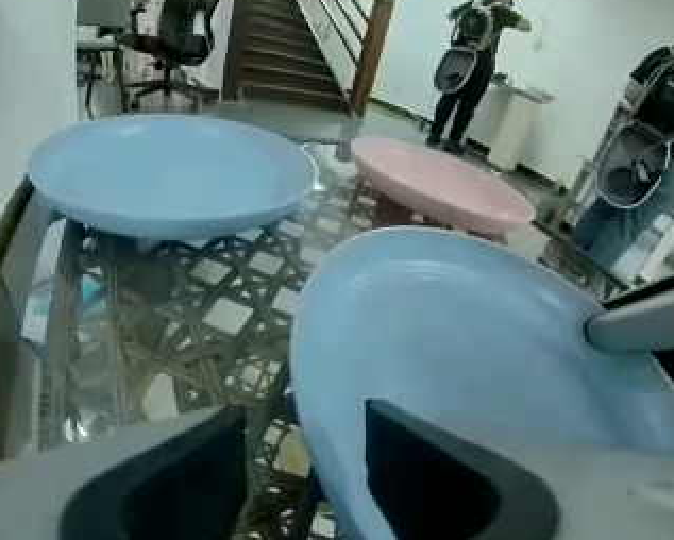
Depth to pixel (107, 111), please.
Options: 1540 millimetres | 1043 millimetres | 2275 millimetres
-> 1540 millimetres
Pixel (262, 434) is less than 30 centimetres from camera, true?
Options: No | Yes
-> Yes
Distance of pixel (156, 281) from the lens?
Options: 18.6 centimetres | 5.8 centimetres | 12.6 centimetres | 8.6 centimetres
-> 18.6 centimetres
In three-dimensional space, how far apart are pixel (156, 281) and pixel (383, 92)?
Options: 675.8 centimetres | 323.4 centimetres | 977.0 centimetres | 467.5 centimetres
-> 467.5 centimetres
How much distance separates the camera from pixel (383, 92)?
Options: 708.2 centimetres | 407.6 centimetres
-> 407.6 centimetres
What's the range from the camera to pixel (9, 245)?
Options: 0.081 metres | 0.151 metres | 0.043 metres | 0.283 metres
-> 0.151 metres
